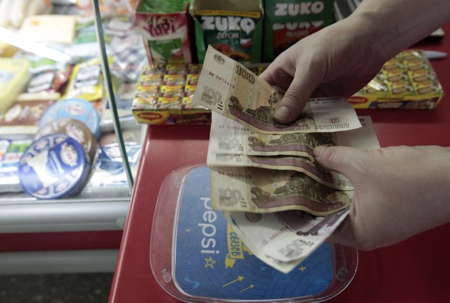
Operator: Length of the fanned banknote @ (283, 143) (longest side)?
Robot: 16.2 centimeters
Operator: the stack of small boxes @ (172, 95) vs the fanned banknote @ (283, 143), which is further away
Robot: the stack of small boxes
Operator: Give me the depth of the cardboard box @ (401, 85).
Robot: 52.3 centimeters
